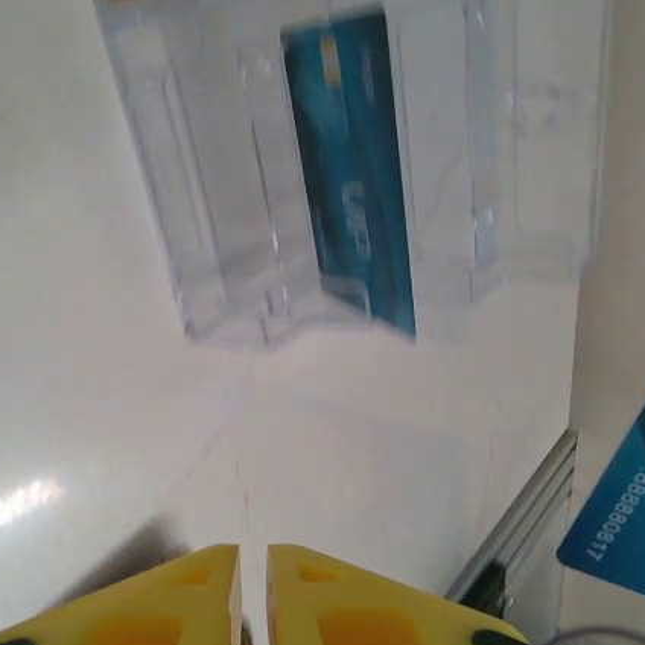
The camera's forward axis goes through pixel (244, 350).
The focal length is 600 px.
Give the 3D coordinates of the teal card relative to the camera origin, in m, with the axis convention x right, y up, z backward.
(0.031, 0.052, -0.172)
